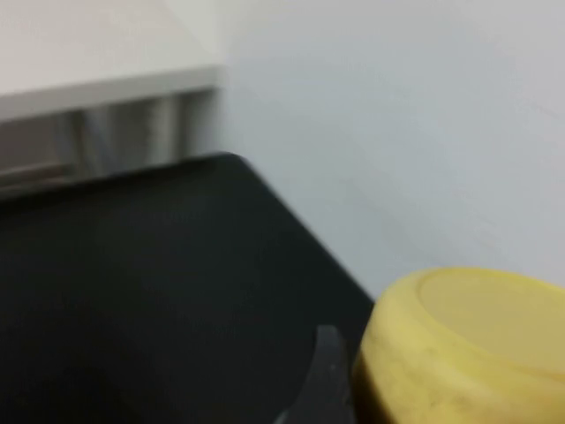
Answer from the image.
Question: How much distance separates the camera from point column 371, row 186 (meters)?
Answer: Somewhere near 0.503 meters.

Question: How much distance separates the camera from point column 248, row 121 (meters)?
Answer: Somewhere near 0.709 meters.

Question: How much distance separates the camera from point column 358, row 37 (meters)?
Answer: Somewhere near 0.479 meters.

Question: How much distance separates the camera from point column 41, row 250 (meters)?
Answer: Somewhere near 0.547 meters.

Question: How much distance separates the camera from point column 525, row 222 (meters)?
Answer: Somewhere near 0.369 meters.

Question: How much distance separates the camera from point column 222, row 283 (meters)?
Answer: Somewhere near 0.542 meters.

